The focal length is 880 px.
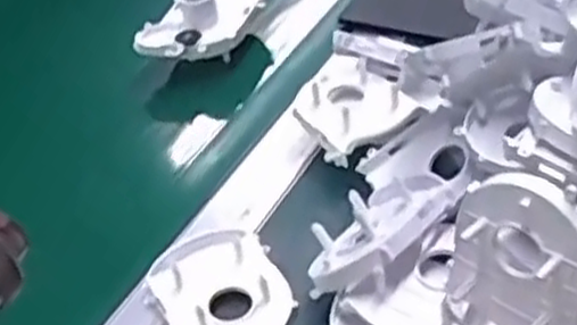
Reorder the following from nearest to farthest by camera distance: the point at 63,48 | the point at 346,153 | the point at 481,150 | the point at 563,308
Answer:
the point at 563,308 < the point at 481,150 < the point at 346,153 < the point at 63,48

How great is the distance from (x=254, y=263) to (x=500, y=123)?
154mm

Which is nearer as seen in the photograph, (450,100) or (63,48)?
(450,100)

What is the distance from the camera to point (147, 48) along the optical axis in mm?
620

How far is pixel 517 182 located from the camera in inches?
14.75

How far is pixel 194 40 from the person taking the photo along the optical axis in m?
0.632

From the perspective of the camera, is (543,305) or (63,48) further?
(63,48)

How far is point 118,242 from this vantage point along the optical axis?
42.82 inches

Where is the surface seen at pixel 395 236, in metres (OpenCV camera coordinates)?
(0.052, 0.036, 0.433)

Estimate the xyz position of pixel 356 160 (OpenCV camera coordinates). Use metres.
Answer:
(0.040, -0.001, 0.520)

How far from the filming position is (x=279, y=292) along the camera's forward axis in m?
0.466

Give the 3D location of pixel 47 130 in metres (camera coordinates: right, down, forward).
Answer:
(-0.286, -0.039, 1.046)

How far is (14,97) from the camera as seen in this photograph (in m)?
1.033

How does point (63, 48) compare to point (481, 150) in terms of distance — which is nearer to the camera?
point (481, 150)

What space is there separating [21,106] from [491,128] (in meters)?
0.706

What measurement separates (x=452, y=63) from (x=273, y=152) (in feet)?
0.484

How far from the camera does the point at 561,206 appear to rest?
36.3cm

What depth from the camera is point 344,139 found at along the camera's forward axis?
526 millimetres

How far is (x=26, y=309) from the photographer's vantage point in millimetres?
1082

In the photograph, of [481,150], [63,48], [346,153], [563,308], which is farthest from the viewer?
[63,48]

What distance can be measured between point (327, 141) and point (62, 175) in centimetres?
61.1

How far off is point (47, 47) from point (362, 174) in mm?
602

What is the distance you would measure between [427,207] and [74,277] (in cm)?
74.8
